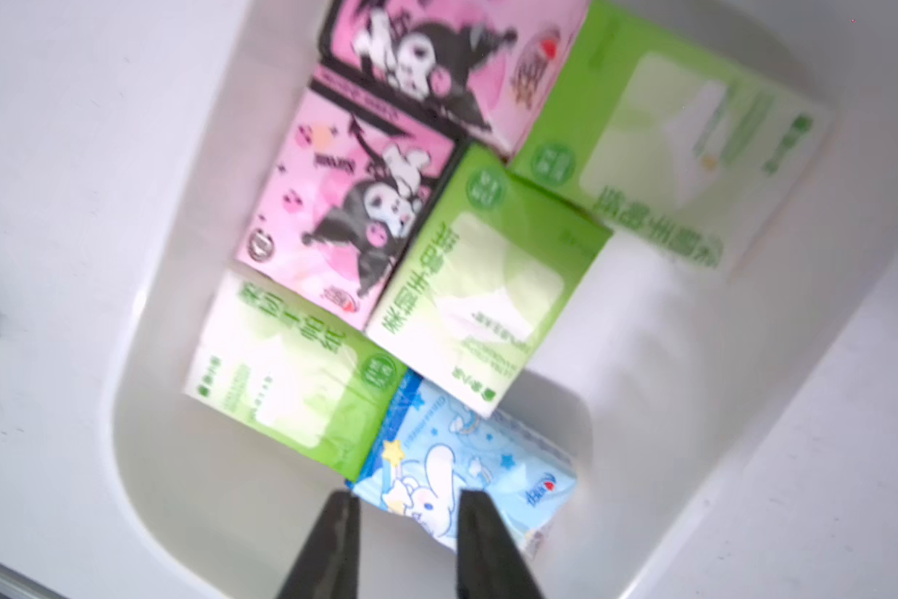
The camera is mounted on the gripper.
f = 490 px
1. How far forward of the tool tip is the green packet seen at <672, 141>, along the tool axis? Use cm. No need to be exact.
To be level with the green packet seen at <672, 141>, the gripper must still advance 7 cm.
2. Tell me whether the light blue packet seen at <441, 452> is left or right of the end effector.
With respect to the fingers, the light blue packet seen at <441, 452> is located on the right.
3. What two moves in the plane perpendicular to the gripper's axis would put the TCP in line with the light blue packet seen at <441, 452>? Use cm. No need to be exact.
To line the gripper up with the light blue packet seen at <441, 452> in its own frame, it should move 2 cm to the right and 5 cm down.
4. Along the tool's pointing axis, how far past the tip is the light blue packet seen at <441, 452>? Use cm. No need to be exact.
The along-axis distance from the fingertips to the light blue packet seen at <441, 452> works out to 6 cm.
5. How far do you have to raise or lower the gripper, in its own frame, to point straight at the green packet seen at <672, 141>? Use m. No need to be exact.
For the arm to point straight at the green packet seen at <672, 141>, its up/down shift in the gripper's frame is 0.05 m up.
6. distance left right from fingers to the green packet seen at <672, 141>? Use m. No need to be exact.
The off-center distance of the green packet seen at <672, 141> from the gripper centerline is 0.07 m to the right.
